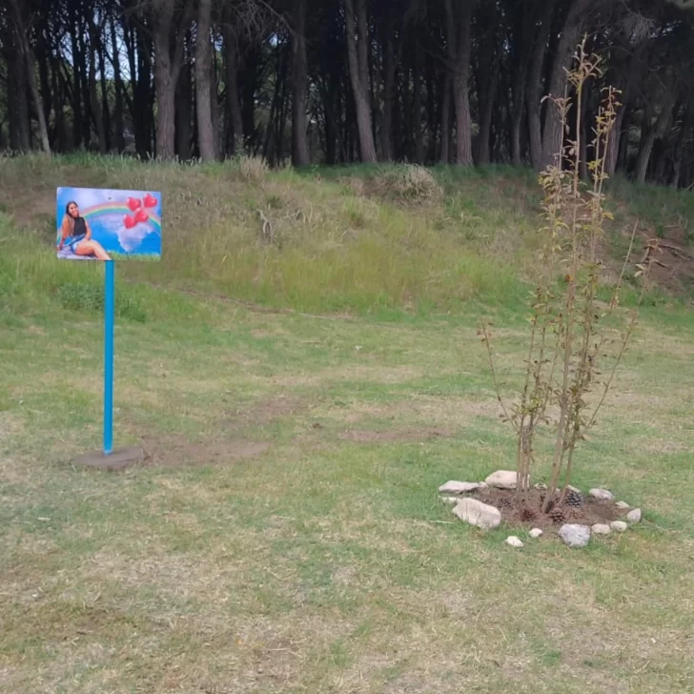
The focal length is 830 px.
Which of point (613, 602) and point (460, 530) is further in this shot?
point (460, 530)

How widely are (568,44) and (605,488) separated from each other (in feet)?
53.6

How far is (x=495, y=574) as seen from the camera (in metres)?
3.83

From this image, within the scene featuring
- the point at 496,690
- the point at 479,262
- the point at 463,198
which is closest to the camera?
the point at 496,690

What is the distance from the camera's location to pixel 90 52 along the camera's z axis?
22.8 m

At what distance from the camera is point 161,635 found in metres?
3.20

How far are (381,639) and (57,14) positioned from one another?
74.5ft

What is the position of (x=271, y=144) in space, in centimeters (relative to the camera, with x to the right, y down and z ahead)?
(-277, -740, 3027)

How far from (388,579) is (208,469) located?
1812mm

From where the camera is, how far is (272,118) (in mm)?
28438

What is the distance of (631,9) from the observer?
18.9 m

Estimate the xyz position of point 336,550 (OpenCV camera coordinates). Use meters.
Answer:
(-0.05, 0.98, 4.01)

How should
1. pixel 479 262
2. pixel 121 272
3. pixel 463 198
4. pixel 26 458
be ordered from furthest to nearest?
1. pixel 463 198
2. pixel 479 262
3. pixel 121 272
4. pixel 26 458

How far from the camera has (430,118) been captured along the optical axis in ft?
93.9

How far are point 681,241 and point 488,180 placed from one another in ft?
15.3

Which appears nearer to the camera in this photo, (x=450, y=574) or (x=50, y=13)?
(x=450, y=574)

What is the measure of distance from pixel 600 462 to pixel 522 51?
62.1ft

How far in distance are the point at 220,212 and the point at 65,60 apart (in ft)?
42.4

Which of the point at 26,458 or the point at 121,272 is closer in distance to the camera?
the point at 26,458

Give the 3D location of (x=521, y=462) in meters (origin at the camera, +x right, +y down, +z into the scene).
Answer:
(0.96, 0.63, 4.53)

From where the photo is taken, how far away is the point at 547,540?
4.27m

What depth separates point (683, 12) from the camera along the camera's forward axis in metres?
19.2

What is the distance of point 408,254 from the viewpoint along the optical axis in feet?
49.5
